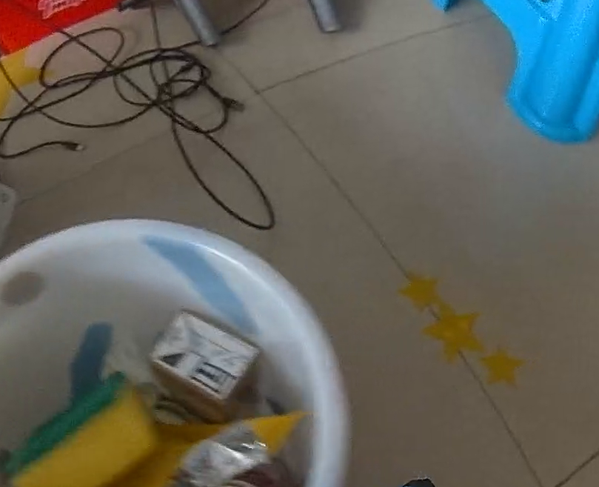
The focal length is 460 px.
What is the distance between the camera and pixel [20, 170]?
a. 64cm b. 281cm c. 134cm
Answer: a.
Estimate depth: pixel [345, 206].
a. 40cm b. 92cm c. 61cm d. 26cm
Answer: c.
Could you estimate how far pixel [131, 64] is from the camera?
a. 74cm b. 133cm
Answer: a.
Guess how far pixel [343, 118] is from the lens.
a. 127cm b. 68cm
Answer: b.
Estimate the distance between the camera and pixel [280, 295].
a. 38cm b. 21cm
Answer: b.
